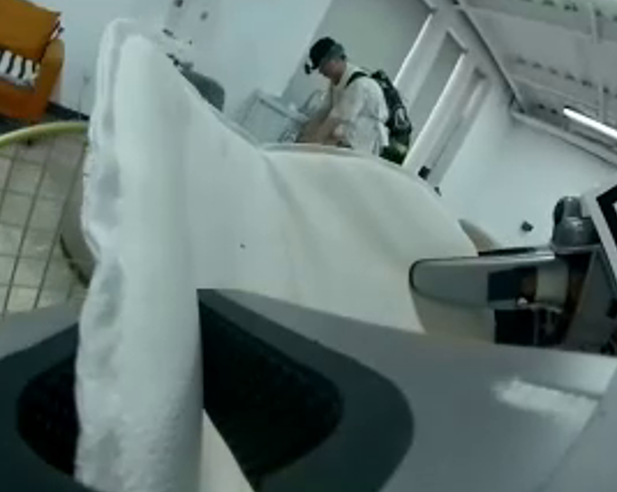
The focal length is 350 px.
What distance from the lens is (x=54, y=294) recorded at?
95.4 centimetres

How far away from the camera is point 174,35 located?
1821 mm

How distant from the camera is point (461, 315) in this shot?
0.797 feet

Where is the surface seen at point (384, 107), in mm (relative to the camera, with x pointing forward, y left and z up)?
(2424, -571, 915)

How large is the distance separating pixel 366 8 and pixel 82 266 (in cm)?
323.7

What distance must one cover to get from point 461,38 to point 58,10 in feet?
14.637

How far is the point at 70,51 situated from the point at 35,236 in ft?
4.681

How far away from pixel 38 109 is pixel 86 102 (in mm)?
718

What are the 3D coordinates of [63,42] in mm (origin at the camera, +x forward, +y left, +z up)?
(1512, 1449, 1204)

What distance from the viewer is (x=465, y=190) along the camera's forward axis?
19.988 ft

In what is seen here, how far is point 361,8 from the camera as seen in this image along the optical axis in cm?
287.4

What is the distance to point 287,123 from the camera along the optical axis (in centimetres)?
248.0

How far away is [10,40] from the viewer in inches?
45.84

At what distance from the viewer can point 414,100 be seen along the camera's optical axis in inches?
165.20

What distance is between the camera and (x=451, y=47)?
4.112 meters

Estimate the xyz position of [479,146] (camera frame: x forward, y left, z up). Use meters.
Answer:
(5.671, -2.780, 1.383)
